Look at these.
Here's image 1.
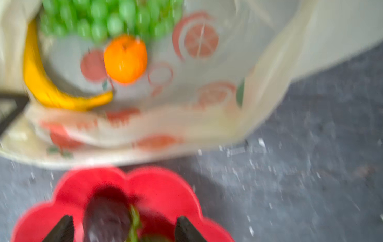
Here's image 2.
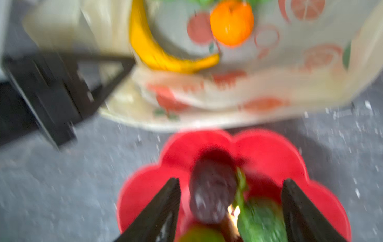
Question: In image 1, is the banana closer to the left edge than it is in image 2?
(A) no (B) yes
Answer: (B)

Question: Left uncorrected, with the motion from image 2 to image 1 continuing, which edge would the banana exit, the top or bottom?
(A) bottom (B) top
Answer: (A)

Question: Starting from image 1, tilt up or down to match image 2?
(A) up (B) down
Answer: (B)

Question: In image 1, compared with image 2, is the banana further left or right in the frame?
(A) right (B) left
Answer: (B)

